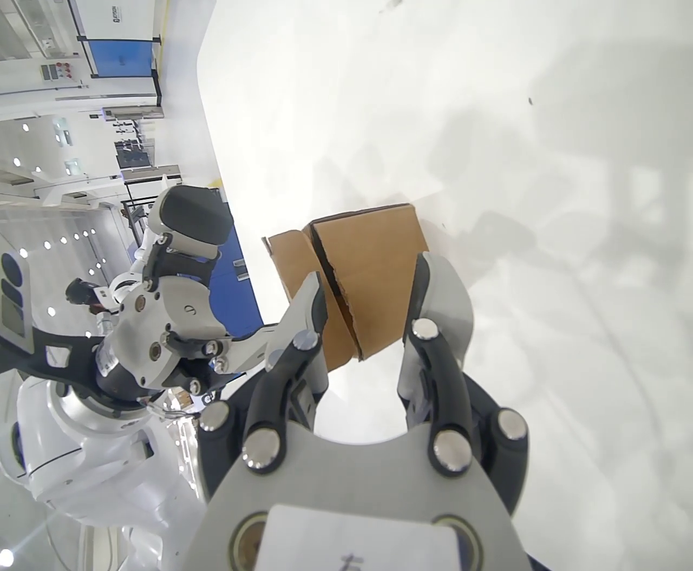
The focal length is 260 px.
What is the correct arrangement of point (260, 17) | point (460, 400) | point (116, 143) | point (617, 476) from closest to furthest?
point (460, 400), point (617, 476), point (260, 17), point (116, 143)

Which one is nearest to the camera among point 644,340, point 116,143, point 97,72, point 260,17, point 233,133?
point 644,340

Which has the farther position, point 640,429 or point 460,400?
point 640,429

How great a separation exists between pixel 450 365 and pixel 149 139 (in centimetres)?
656.5

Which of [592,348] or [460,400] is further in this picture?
[592,348]

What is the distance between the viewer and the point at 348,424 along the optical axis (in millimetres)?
394

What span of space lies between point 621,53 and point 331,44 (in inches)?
7.50

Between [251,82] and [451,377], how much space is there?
40.3 cm

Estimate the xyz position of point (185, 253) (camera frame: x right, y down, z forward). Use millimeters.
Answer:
(-130, -17, 191)

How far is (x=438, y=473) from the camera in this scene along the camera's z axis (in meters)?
0.054

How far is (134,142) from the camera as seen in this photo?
4.543 m

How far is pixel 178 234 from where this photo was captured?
0.603 feet

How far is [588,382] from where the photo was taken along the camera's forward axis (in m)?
0.130

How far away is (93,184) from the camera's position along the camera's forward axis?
4455mm

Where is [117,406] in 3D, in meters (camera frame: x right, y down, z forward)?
(-0.172, 0.094, 0.171)

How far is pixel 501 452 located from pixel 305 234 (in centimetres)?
12.3

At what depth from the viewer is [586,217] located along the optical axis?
0.113 meters

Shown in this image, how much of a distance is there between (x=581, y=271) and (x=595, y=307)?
0.018 meters

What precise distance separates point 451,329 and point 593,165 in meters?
0.095

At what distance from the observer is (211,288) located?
44.56 inches

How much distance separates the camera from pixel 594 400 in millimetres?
130

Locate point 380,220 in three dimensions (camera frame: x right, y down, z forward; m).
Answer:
(0.016, -0.033, 0.158)
